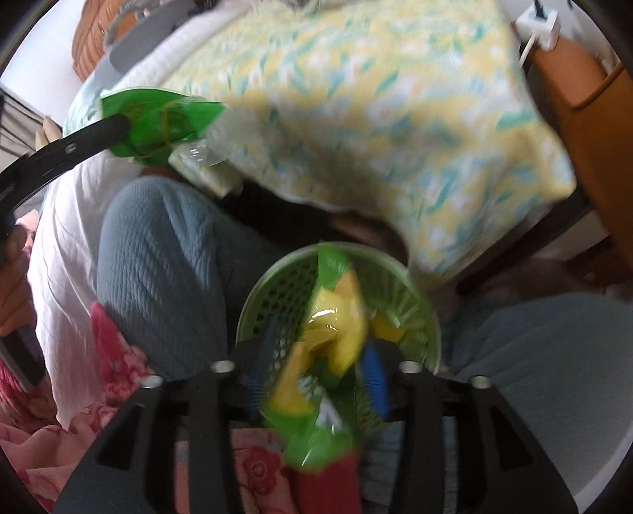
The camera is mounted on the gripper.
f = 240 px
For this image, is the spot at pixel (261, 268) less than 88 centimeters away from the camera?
Yep.
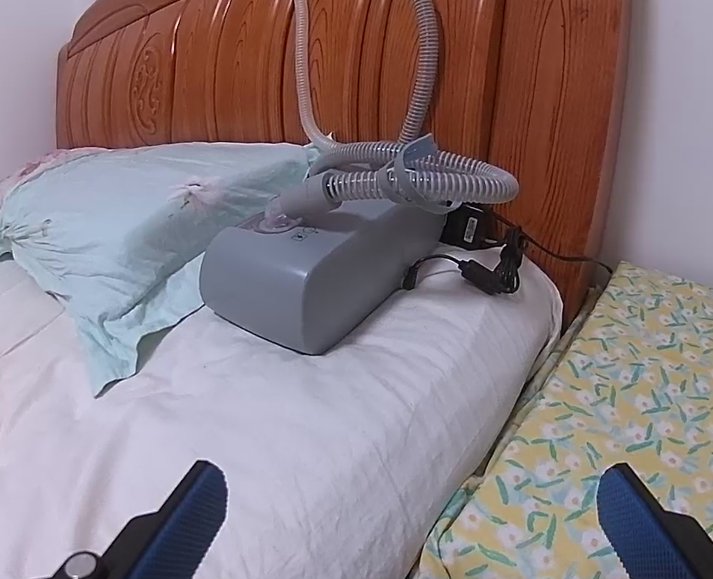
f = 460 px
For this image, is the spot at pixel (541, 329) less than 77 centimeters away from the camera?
Yep.
